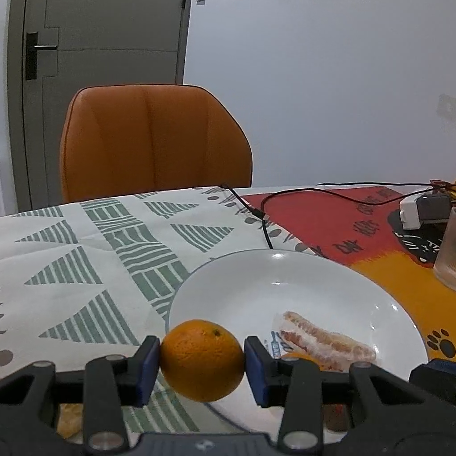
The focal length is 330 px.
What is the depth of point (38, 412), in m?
0.066
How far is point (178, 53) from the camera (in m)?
1.467
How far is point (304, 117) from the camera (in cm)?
96.5
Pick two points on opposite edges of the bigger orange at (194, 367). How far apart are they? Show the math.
Real span ≈ 3.4 cm
Opposite edges: (173, 388), (229, 333)
Span in pixels = √((229 - 173)² + (388 - 333)²) = 78 px
